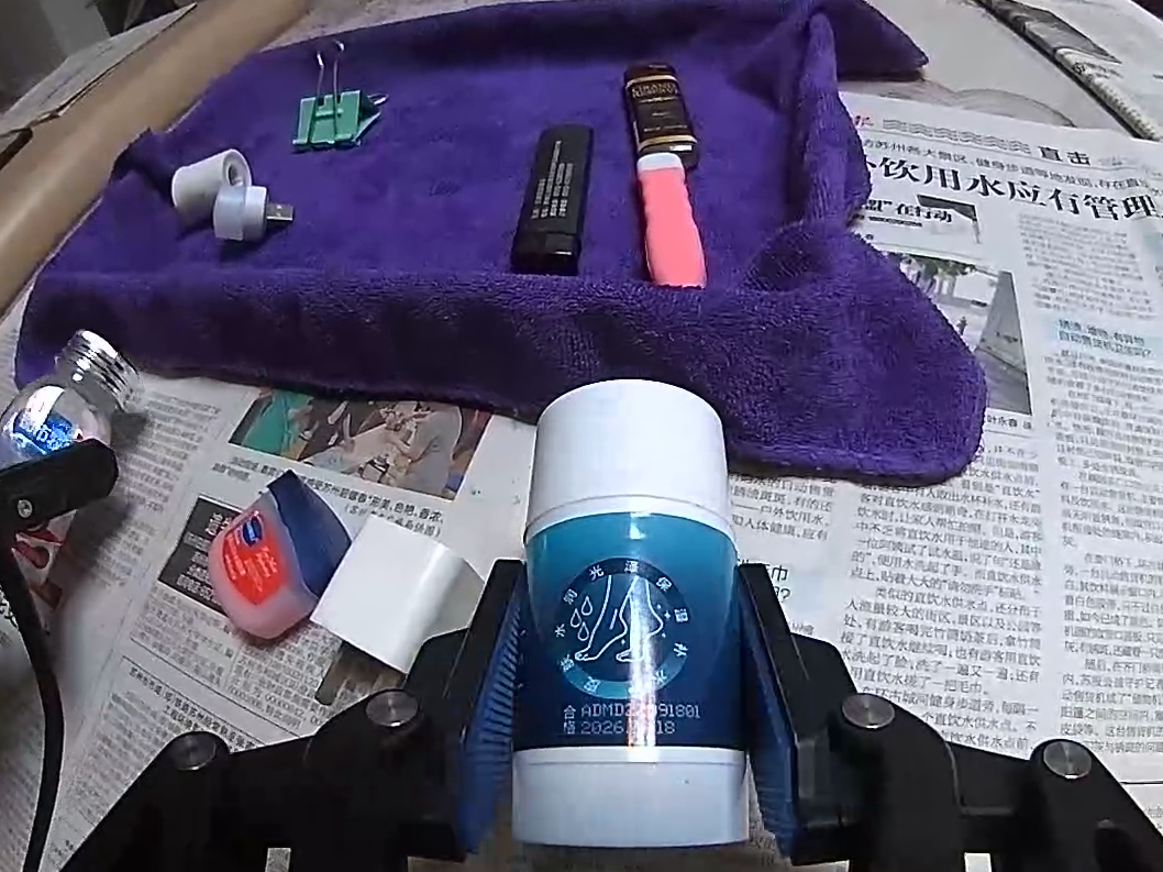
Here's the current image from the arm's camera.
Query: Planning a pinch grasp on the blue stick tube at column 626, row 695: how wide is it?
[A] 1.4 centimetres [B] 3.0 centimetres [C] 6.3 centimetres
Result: B
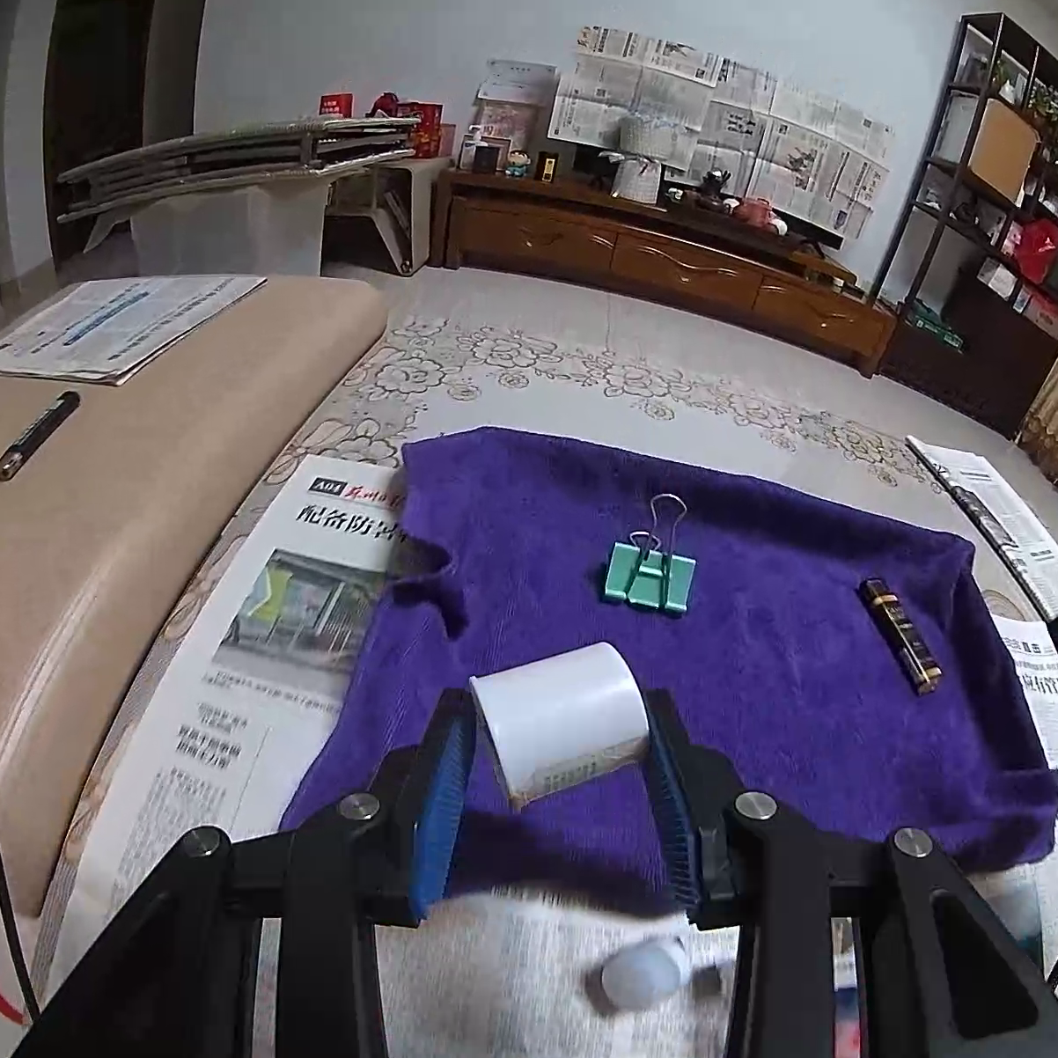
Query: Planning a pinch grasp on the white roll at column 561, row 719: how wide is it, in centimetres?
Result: 3.1 centimetres
